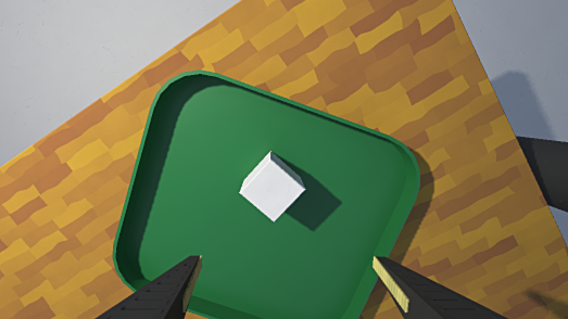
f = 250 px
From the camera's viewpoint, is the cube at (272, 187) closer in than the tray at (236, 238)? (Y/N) Y
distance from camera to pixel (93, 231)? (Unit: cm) Around 29.5 centimetres
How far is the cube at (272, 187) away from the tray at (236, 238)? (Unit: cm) Around 10.0 centimetres
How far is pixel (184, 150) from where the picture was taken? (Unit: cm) Around 27.8 centimetres
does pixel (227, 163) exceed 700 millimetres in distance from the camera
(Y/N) N
